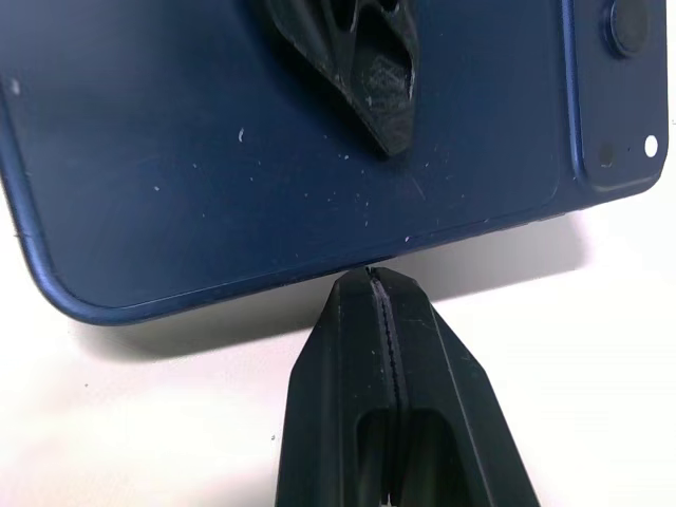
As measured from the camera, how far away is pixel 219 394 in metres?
0.10

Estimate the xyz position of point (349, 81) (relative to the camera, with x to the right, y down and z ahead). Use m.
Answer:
(0.003, -0.033, 0.080)

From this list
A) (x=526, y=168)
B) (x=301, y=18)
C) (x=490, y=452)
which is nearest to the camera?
(x=490, y=452)

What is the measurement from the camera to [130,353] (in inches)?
3.95

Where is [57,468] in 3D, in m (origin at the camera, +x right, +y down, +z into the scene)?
(-0.062, 0.049, 0.093)

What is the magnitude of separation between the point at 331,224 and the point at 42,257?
0.182 feet

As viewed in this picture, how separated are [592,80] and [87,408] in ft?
0.52

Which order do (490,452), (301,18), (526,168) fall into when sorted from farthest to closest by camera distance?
1. (526,168)
2. (301,18)
3. (490,452)

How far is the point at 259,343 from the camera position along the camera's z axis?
0.350ft

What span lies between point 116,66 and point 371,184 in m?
0.06

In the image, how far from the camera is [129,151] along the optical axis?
7.7cm

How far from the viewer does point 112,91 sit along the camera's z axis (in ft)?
0.25

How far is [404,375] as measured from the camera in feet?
0.20

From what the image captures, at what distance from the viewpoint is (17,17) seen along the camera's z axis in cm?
7.3

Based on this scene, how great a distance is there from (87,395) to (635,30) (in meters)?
0.17

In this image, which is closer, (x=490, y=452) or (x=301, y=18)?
(x=490, y=452)

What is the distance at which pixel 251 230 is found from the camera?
3.38 inches

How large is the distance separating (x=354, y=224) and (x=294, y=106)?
28mm

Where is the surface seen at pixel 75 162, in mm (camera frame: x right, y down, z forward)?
(-46, -16, 74)

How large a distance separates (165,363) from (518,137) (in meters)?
0.11

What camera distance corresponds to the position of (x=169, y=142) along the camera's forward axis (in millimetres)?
83

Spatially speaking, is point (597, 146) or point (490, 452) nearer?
point (490, 452)
